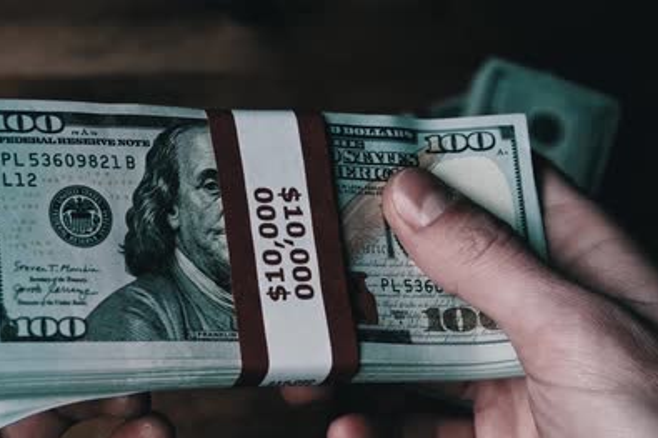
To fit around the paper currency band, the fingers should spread 0.03 m.
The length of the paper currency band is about 0.07 m.
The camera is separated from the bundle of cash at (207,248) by 0.46 m.
